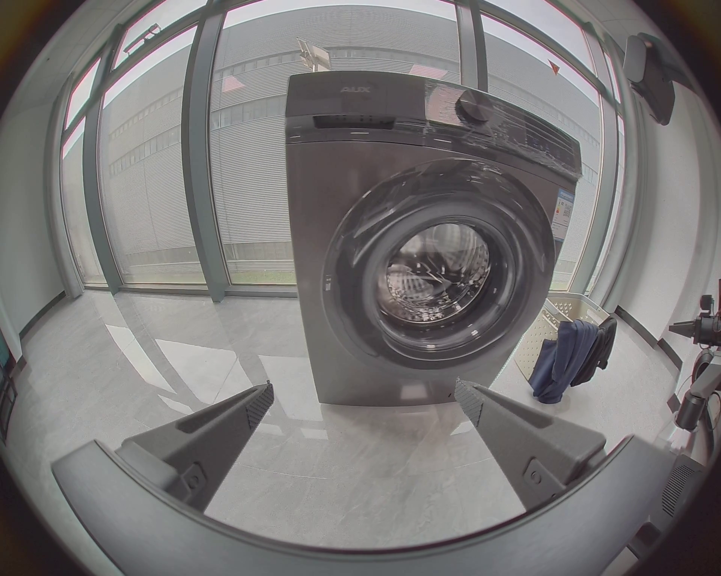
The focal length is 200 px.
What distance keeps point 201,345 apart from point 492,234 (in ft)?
3.883

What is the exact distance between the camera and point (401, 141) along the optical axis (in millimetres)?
245

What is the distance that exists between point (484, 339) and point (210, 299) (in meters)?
1.503

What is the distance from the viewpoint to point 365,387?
52.9 cm

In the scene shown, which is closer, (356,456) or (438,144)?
(438,144)

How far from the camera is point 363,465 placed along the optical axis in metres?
0.428

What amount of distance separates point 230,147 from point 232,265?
28.50 inches

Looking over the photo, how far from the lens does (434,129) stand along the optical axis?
23.0cm

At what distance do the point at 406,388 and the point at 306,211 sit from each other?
532 millimetres

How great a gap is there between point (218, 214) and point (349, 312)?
1.154m

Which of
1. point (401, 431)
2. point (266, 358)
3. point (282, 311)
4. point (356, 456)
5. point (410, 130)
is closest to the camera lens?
point (410, 130)

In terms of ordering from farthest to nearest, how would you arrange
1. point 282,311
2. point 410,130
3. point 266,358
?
1. point 282,311
2. point 266,358
3. point 410,130

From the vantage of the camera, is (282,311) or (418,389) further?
(282,311)

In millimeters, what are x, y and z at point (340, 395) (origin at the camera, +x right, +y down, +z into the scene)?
(-59, 332, 554)

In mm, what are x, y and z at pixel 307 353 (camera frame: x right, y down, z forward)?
(-227, 286, 805)

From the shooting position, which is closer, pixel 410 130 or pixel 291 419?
pixel 410 130

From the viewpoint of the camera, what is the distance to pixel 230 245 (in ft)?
3.551

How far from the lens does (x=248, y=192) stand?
0.940m

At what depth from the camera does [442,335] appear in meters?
0.456

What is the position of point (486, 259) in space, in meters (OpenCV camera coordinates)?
(0.264, -0.059, 0.363)

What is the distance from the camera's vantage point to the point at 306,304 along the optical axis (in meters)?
0.393

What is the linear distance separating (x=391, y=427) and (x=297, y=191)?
68.0cm

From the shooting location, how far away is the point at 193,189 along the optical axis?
30.80 inches
